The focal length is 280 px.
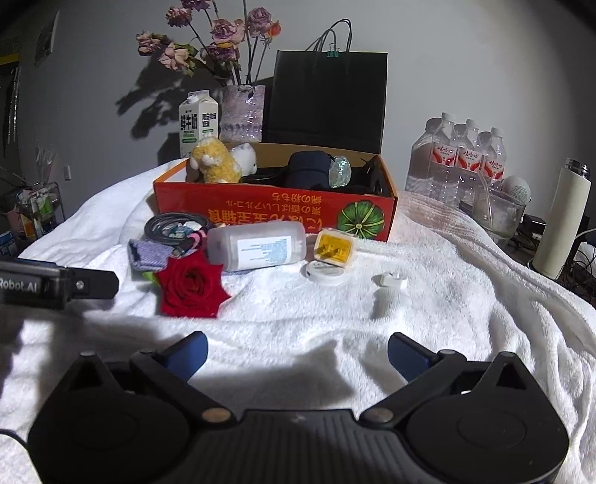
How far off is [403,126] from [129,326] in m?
0.639

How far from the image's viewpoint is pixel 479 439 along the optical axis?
4.1 centimetres

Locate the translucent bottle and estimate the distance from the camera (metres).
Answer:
(257, 246), 0.242 metres

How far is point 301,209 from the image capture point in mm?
322

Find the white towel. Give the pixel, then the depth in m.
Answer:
(428, 335), 0.195 m

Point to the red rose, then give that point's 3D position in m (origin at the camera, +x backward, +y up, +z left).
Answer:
(192,289), at (-0.194, -0.016, 0.079)

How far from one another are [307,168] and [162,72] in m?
0.731

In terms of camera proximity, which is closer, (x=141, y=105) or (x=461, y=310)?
(x=461, y=310)

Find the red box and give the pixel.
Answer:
[276,214]

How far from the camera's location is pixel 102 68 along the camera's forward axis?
0.702 metres

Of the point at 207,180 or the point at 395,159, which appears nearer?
the point at 207,180

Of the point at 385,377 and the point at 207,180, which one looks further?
the point at 207,180

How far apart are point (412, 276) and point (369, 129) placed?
0.346 metres

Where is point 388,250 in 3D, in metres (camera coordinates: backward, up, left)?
(-0.313, 0.020, -0.104)

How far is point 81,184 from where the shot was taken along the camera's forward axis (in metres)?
1.064

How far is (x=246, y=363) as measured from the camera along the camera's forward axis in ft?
0.571

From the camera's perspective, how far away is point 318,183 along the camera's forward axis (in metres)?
0.376

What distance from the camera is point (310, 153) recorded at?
42.2 centimetres

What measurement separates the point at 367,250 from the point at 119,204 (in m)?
0.399

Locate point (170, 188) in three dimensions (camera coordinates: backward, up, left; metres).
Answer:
(-0.329, 0.105, 0.171)

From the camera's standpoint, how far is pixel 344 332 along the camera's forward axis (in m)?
0.190
